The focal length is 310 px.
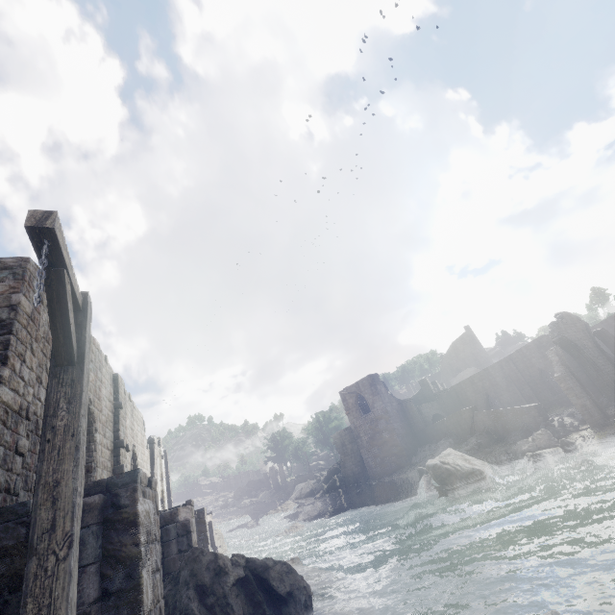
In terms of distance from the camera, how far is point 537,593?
8742 mm

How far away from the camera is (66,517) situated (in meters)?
2.44

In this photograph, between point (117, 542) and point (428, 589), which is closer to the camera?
point (117, 542)

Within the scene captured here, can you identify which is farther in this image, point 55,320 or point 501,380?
point 501,380

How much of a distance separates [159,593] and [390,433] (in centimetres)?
3489

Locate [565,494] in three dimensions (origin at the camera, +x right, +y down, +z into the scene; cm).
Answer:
(1295, 938, 1544)

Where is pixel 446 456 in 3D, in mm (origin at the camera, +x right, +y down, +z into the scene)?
(10125, 10896, 22422)

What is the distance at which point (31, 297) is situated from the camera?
288 inches

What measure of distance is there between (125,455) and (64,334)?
578 inches

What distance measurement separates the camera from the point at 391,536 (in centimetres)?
2006

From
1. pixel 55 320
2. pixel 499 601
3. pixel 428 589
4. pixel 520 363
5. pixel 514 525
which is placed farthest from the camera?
pixel 520 363

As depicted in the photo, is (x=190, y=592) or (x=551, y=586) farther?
(x=551, y=586)

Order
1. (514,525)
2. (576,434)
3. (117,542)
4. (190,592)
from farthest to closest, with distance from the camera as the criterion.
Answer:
1. (576,434)
2. (514,525)
3. (190,592)
4. (117,542)

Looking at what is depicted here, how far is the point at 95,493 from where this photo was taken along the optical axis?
18.2 ft

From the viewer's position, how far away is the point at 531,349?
1336 inches

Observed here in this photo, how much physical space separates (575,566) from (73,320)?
15.1m

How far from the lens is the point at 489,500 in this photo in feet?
61.7

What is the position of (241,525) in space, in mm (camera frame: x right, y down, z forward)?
(-8971, 29662, 41906)

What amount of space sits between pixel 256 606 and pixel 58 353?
31.3 ft

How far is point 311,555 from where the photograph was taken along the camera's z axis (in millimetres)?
20406

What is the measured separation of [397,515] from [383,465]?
12.2 meters

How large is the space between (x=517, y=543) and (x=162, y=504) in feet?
80.0

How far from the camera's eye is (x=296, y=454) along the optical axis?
73.7 m
